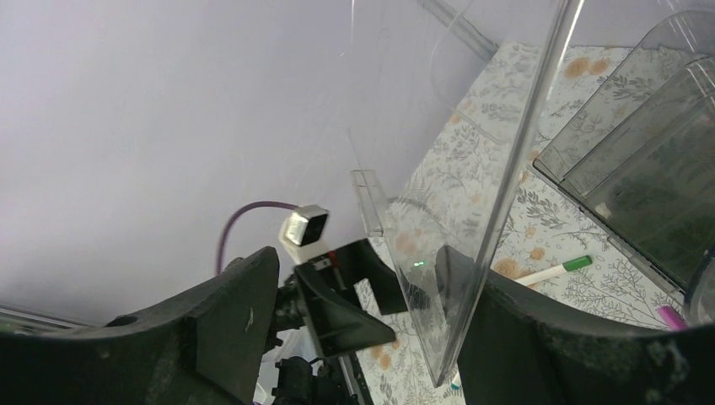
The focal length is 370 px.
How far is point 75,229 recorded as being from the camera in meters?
0.749

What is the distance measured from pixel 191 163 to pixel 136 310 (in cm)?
39.7

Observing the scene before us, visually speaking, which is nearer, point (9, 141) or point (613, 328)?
point (613, 328)

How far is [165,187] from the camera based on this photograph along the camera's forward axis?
767 mm

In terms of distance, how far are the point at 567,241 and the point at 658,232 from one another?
0.101 m

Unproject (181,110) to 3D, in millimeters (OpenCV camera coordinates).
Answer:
(-353, -189, 715)

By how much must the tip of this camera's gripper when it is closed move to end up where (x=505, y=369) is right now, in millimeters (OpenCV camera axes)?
(33, 18, -68)

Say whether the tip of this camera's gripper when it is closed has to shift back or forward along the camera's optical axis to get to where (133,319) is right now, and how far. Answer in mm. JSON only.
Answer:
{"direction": "back", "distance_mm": 74}

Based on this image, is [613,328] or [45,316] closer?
[613,328]

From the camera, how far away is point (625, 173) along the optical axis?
1.438 ft

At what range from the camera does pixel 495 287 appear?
94mm

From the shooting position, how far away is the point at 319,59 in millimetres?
750

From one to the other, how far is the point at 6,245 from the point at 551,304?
3.246ft

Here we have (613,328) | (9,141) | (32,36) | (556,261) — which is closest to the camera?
(613,328)

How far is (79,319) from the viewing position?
83.1 centimetres

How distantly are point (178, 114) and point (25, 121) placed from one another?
25.2 cm

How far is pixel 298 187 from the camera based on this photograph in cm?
85.4

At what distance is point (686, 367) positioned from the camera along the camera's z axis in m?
0.040

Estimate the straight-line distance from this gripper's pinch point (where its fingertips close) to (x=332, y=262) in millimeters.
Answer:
294

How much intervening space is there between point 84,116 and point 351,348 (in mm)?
666

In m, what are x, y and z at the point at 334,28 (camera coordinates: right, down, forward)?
(-0.054, -0.361, 0.735)

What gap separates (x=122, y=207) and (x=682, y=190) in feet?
3.035

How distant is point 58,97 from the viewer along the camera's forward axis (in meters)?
0.646

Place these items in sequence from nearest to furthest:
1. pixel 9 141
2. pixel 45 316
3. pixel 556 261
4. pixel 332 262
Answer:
pixel 332 262 < pixel 556 261 < pixel 9 141 < pixel 45 316

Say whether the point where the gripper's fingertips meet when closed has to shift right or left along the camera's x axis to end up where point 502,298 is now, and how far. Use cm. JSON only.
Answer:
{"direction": "right", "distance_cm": 3.5}

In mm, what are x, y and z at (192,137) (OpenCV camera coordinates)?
(-344, -140, 741)

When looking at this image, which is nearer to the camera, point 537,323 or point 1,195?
point 537,323
